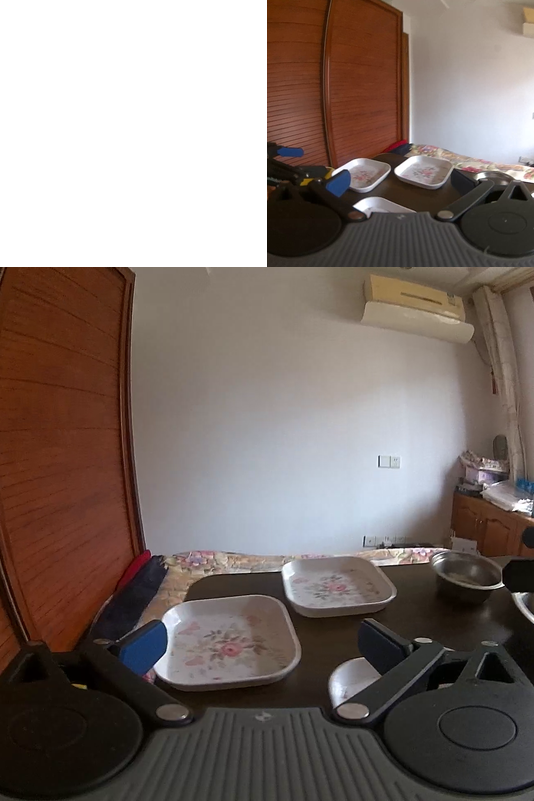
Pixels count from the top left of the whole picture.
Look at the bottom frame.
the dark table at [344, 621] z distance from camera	0.3 m.
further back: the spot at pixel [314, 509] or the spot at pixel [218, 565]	The spot at pixel [314, 509].
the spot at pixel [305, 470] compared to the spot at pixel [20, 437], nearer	The spot at pixel [20, 437].
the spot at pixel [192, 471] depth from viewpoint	2.0 m.
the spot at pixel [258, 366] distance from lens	1.8 m.
